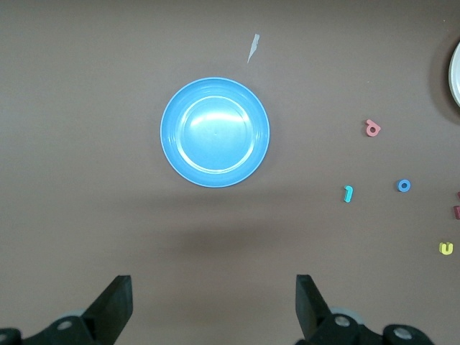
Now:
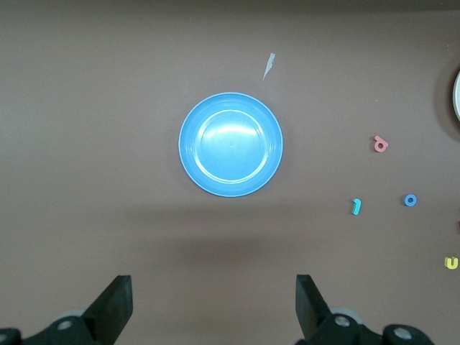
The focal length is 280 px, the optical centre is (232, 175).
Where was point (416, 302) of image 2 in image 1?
[410, 289]
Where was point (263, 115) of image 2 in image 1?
[248, 100]
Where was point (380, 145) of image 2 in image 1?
[372, 129]
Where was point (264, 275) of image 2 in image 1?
[255, 266]
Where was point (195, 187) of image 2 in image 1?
[180, 178]
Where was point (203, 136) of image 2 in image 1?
[186, 125]
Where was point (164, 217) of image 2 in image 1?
[149, 210]
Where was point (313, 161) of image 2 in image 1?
[302, 147]
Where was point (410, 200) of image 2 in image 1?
[404, 185]
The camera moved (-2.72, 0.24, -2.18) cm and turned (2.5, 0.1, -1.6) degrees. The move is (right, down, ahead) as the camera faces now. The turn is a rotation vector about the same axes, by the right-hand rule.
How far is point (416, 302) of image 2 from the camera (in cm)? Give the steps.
In image 1: (410, 289)
Lens distortion: small
Without the rotation = (410, 289) rotated by (-2.5, -0.1, 1.6) degrees = (409, 308)
Shift in x = 409 - 416 = -7 px, too small to triangulate
Estimated depth ~ 59.1 cm
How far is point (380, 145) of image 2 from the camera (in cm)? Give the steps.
In image 1: (372, 129)
Lens distortion: small
Without the rotation = (372, 129) rotated by (-2.5, -0.1, 1.6) degrees = (372, 145)
Shift in x = 372 - 380 = -8 px, too small to triangulate
Estimated depth ~ 56.2 cm
